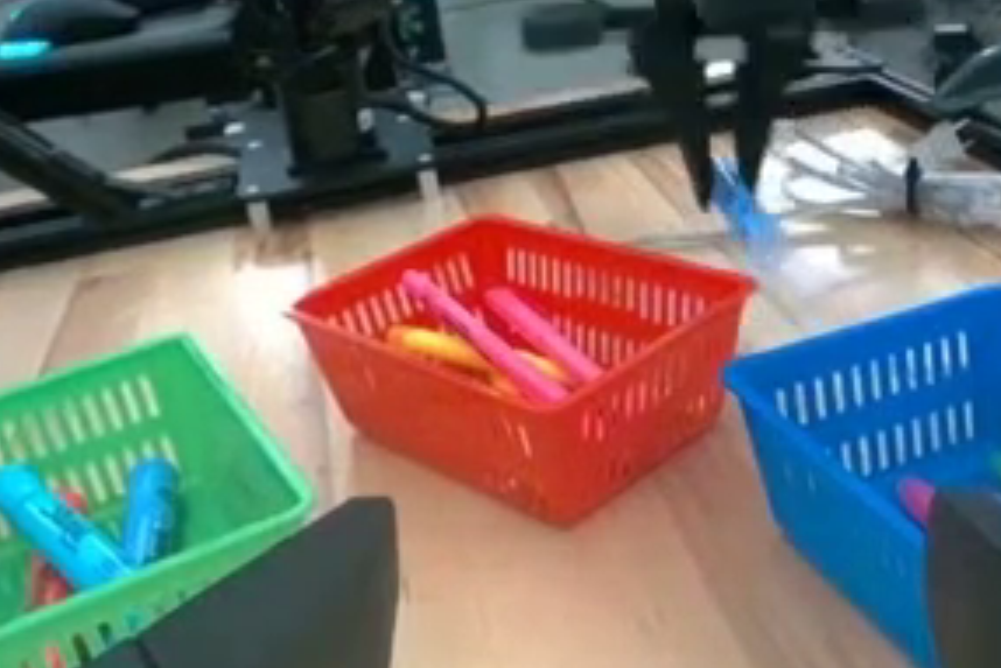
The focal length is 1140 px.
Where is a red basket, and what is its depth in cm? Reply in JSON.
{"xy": [635, 306], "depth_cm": 45.7}
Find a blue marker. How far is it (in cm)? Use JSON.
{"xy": [68, 536], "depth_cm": 35.7}
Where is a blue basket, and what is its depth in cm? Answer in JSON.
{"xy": [978, 375], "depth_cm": 38.7}
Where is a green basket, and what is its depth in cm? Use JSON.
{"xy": [145, 403], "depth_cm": 42.9}
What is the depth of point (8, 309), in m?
0.642
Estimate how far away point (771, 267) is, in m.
0.557
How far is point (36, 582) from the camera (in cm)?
37.2
